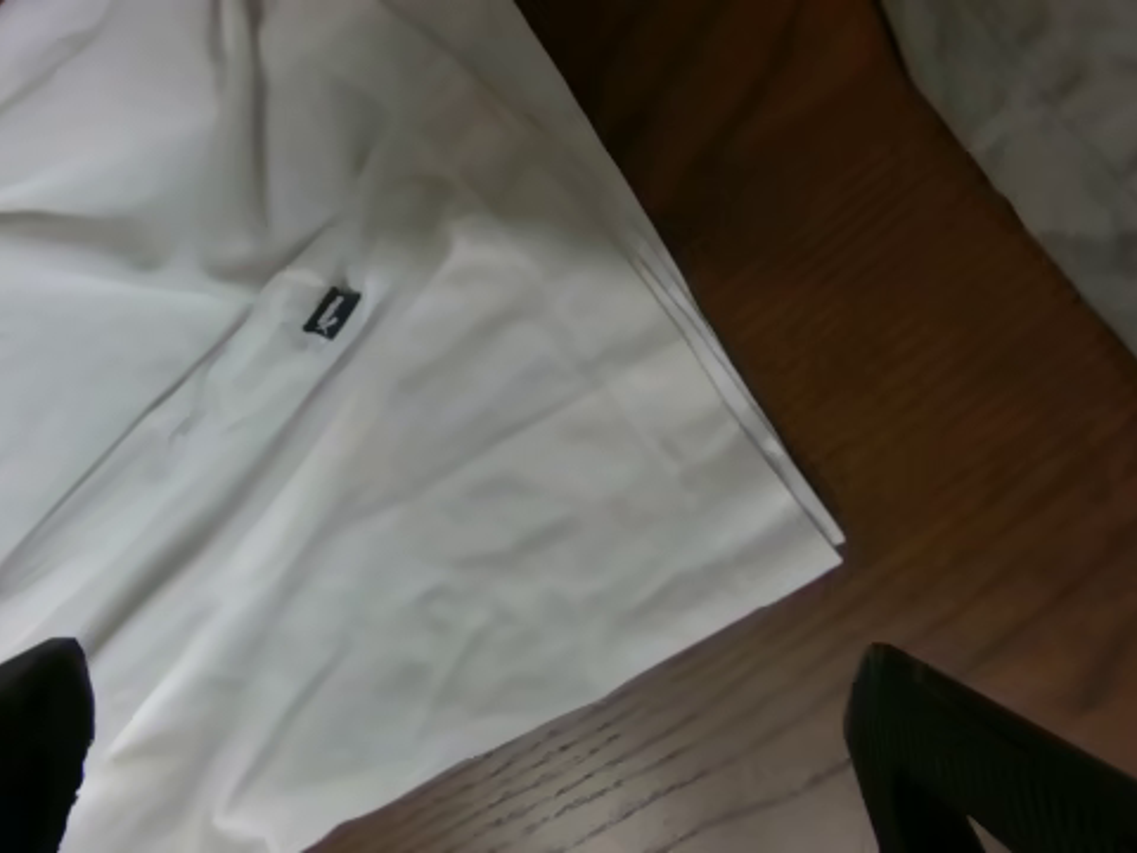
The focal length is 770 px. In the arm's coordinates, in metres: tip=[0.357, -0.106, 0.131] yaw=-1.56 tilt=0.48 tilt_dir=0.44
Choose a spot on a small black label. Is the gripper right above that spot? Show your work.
Small black label: at (335, 309)
Spot straight below the gripper: (567, 542)
Offset right in the image ≈ -0.074 m
Offset up in the image ≈ 0.073 m
Image right, in the arm's axes = (cos(yaw), sin(yaw)) = (cos(-1.56), sin(-1.56)) = (0.011, -1.000)
Image up, in the arm's axes = (-sin(yaw), cos(yaw)) = (1.000, 0.011)
Move = offset right · image right + offset up · image up = -0.074 · (0.011, -1.000) + 0.073 · (1.000, 0.011) = (0.072, 0.075) m
Target = tip + move = (0.357, -0.106) + (0.072, 0.075) = (0.429, -0.031) m
Distance to move = √(0.072² + 0.075²) = 0.104 m
Lined up (within 0.02 m)? 0.104 ≥ 0.02, so no
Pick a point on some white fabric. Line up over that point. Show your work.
White fabric: at (370, 536)
Spot straight below the gripper: (567, 542)
Offset right in the image ≈ -0.063 m
Offset up in the image ≈ 0.000 m
Image right, in the arm's axes = (cos(yaw), sin(yaw)) = (cos(-1.56), sin(-1.56)) = (0.011, -1.000)
Image up, in the arm's axes = (-sin(yaw), cos(yaw)) = (1.000, 0.011)
Move = offset right · image right + offset up · image up = -0.063 · (0.011, -1.000) + 0.000 · (1.000, 0.011) = (-0.001, 0.063) m
Target = tip + move = (0.357, -0.106) + (-0.001, 0.063) = (0.356, -0.043) m
Distance to move = √((-0.001)² + 0.063²) = 0.063 m
Lined up before moving (within 0.02 m)? 0.063 ≥ 0.02, so no
